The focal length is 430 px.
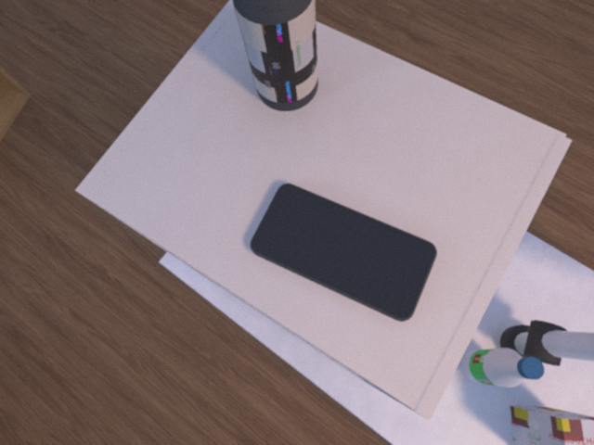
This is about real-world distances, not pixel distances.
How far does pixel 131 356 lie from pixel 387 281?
1352 mm

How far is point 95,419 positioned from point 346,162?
1429 millimetres

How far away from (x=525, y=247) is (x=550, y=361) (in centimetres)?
26.2

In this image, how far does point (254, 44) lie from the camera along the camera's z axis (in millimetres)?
345

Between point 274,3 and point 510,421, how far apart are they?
816 mm

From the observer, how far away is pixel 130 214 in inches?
15.98

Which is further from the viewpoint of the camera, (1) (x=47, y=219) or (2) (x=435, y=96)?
(1) (x=47, y=219)

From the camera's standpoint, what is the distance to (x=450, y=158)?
0.399 metres

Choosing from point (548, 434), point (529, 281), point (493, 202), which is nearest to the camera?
point (493, 202)

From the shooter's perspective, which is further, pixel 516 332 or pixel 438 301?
pixel 516 332

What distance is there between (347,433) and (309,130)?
3.970 ft

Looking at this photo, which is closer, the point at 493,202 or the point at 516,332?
the point at 493,202

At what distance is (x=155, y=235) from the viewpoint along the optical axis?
1.305ft

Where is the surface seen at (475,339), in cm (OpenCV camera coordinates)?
(34.6, 22.7, 83.4)

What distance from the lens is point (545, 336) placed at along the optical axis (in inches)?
27.58

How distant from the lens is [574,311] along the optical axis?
2.744ft

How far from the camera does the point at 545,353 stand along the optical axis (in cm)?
69.4

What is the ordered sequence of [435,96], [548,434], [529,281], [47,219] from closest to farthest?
[435,96] < [548,434] < [529,281] < [47,219]

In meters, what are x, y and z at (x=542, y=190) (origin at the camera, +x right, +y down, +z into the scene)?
(0.219, -0.029, 0.383)

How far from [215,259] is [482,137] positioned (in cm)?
27.2

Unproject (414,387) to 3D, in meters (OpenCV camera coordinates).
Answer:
(0.093, 0.131, 0.342)

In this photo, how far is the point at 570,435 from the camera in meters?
0.607

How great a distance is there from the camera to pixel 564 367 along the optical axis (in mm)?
807
